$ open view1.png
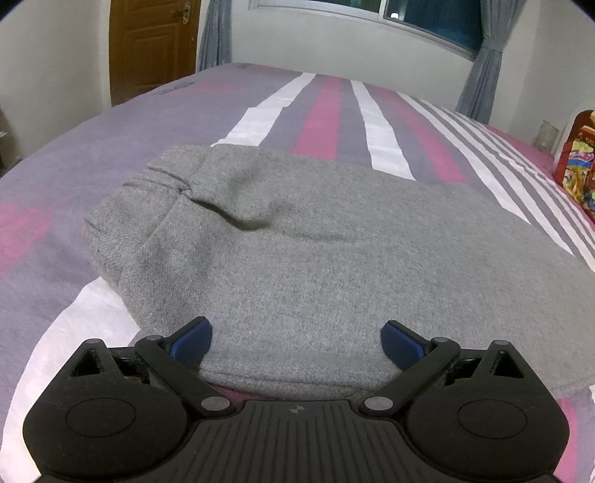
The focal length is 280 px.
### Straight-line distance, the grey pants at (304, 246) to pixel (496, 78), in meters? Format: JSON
{"value_m": 2.082}

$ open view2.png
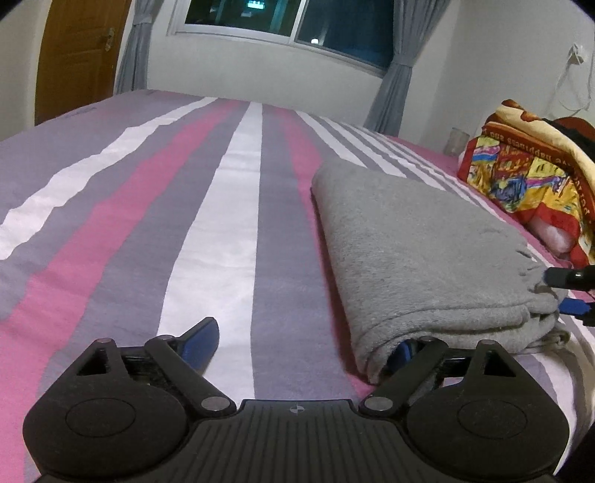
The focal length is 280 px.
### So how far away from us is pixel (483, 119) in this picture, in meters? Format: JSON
{"value_m": 1.282}

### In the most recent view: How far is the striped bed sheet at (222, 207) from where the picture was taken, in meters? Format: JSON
{"value_m": 0.242}

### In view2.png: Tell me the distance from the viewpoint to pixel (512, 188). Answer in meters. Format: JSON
{"value_m": 0.647}

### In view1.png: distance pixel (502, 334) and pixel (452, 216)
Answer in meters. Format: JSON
{"value_m": 0.129}

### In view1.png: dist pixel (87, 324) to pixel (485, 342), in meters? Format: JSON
{"value_m": 0.251}

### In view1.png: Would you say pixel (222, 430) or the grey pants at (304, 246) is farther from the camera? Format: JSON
{"value": "grey pants at (304, 246)"}

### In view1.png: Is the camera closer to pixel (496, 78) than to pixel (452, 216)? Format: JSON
{"value": false}

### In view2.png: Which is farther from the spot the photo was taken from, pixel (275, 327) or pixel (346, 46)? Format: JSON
{"value": "pixel (346, 46)"}

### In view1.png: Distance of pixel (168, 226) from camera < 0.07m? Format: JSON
{"value": false}

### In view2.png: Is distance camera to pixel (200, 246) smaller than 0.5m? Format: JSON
{"value": true}

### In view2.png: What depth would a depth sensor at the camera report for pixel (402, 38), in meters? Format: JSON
{"value_m": 1.385}

